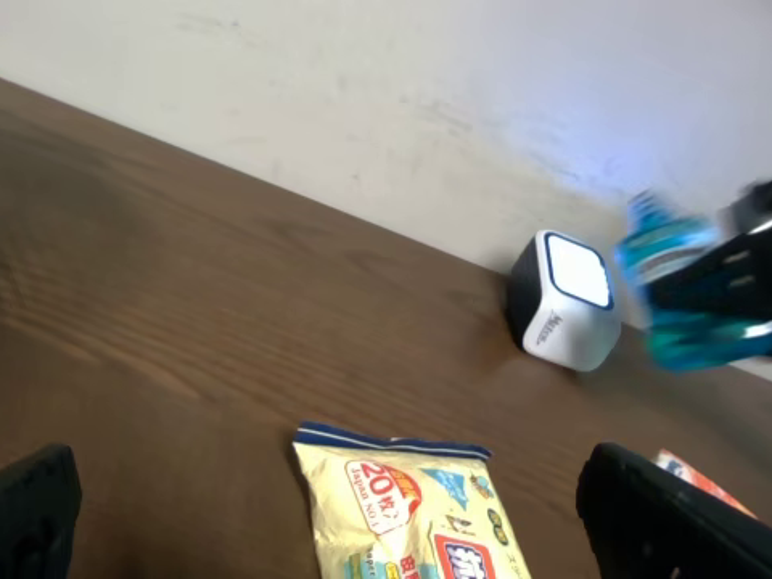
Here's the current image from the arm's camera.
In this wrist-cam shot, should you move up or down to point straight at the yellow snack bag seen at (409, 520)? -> Down
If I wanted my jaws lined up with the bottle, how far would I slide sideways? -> Right 26.6 cm
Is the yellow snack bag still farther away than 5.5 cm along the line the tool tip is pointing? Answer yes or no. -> Yes
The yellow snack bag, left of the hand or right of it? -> Right
